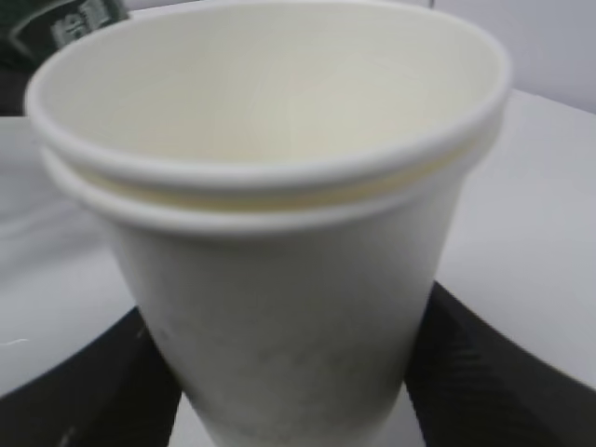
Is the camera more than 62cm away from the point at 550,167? nope
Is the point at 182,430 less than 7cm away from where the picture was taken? nope
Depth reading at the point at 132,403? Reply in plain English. It's roughly 7.9cm from the lens.
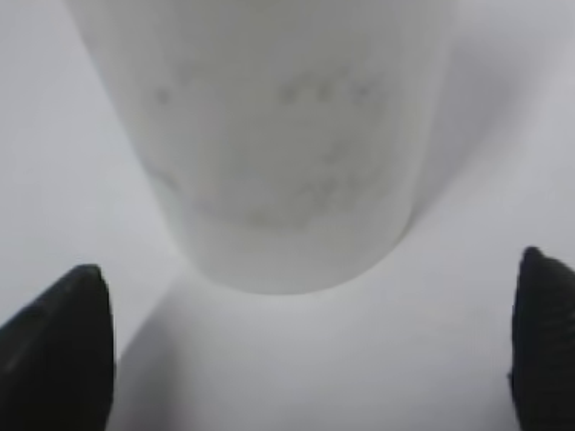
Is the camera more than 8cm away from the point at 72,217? yep
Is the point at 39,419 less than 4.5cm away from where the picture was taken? nope
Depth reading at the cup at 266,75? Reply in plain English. It's roughly 9.6cm from the lens.
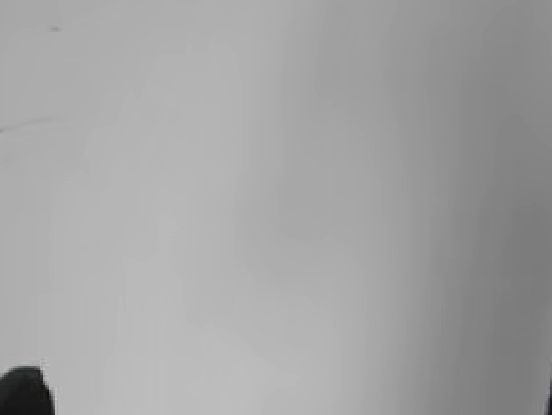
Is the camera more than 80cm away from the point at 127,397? nope
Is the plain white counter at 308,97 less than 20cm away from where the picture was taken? nope
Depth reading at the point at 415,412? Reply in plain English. It's roughly 35.6cm from the lens.
